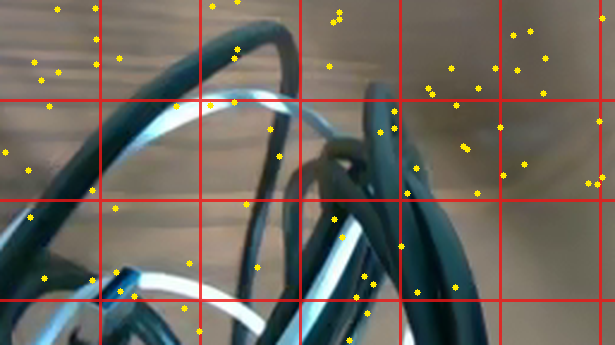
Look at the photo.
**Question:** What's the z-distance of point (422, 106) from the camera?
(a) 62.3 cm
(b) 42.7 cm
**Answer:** (b) 42.7 cm

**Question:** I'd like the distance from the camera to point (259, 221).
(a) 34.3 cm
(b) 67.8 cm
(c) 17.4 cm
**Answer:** (a) 34.3 cm

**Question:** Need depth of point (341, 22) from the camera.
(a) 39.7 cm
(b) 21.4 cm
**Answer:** (a) 39.7 cm

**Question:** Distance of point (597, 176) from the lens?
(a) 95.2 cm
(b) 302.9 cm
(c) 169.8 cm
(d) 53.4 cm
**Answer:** (d) 53.4 cm

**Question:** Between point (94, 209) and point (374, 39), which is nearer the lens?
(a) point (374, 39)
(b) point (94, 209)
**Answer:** (b) point (94, 209)

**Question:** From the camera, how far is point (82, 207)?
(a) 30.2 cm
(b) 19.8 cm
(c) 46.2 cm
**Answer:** (a) 30.2 cm

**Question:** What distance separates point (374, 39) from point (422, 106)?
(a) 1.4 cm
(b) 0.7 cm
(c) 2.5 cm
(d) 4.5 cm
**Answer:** (d) 4.5 cm

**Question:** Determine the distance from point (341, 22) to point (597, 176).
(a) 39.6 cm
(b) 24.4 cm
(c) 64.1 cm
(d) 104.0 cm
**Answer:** (b) 24.4 cm

